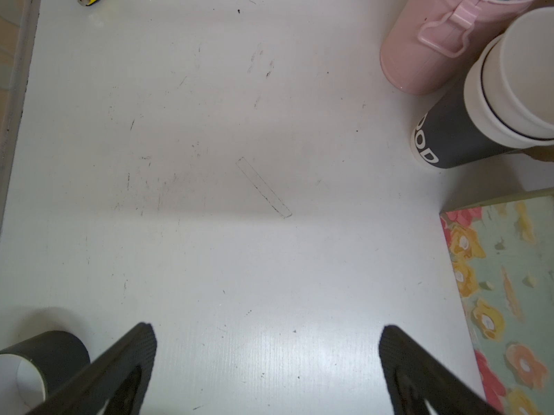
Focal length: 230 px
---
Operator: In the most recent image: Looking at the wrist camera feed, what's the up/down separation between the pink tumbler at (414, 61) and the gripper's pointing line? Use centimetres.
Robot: up: 10.7
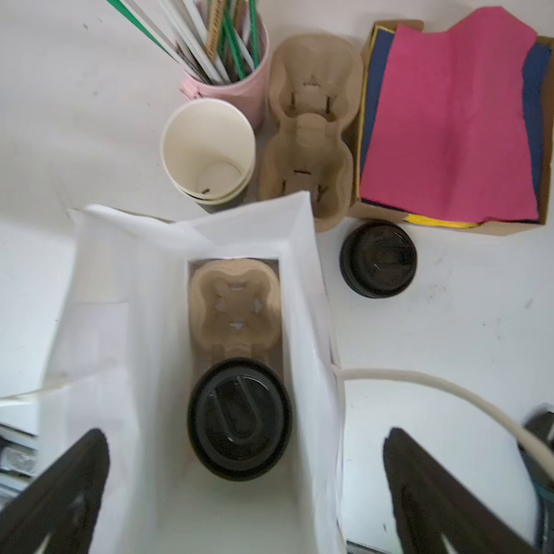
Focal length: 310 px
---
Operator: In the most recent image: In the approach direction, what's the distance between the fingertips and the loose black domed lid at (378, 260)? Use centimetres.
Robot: 27.2
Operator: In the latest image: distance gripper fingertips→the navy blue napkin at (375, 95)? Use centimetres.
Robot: 39.2
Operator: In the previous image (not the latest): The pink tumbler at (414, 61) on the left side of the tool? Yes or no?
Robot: no
